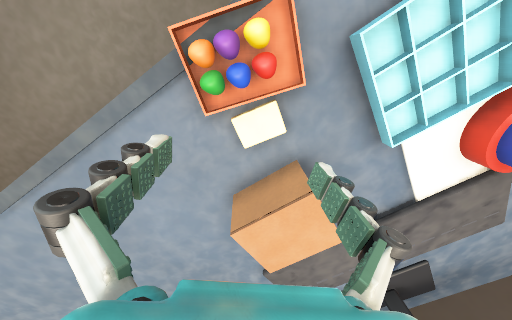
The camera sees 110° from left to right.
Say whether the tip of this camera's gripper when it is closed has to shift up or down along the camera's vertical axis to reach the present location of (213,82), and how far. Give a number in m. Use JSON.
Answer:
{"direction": "up", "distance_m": 0.100}

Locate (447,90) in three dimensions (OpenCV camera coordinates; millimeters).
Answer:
(292, -106, 275)

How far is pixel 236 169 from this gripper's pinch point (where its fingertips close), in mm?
181

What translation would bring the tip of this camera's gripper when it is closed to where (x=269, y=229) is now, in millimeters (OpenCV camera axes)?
(29, 102, 119)

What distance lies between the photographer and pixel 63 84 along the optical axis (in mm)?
901

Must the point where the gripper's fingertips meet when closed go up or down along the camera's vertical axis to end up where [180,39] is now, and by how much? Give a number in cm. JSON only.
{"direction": "up", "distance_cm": 15.6}

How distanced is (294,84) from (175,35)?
16.7cm

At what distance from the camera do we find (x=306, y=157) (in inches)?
12.80

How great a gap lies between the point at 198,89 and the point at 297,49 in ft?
0.474

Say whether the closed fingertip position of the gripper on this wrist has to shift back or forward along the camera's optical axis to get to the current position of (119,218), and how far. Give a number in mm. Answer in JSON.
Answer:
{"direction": "back", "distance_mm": 65}

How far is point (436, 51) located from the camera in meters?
0.249

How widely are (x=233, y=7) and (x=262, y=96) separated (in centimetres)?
10.4

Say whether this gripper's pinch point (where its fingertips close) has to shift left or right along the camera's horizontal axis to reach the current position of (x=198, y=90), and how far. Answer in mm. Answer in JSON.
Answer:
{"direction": "left", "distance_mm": 73}

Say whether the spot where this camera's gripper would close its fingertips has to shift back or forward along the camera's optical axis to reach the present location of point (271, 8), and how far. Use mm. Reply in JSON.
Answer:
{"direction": "forward", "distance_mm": 73}

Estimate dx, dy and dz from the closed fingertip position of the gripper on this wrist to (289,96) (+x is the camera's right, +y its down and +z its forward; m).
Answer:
(0.059, -0.098, 0.125)

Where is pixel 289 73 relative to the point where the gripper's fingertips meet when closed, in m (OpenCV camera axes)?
(0.056, -0.125, 0.108)

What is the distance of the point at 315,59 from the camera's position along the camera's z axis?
25.4 centimetres

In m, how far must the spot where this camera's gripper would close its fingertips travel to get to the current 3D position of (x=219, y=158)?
0.175

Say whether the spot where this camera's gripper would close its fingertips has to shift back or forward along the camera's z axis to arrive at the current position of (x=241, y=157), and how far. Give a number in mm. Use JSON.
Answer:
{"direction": "forward", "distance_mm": 168}

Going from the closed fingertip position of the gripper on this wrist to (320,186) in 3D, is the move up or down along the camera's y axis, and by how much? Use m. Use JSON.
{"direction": "down", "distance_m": 0.019}
